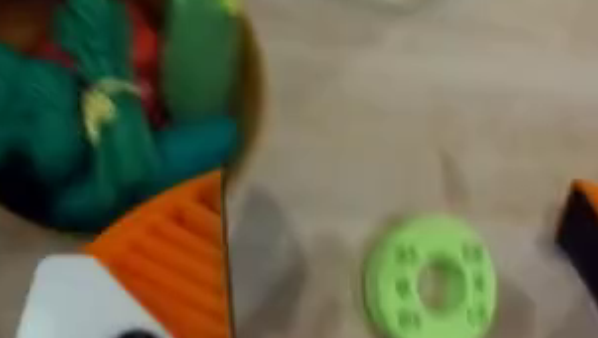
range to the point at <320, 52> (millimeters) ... 451
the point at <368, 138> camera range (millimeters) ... 460
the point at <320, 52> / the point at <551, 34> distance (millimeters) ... 199
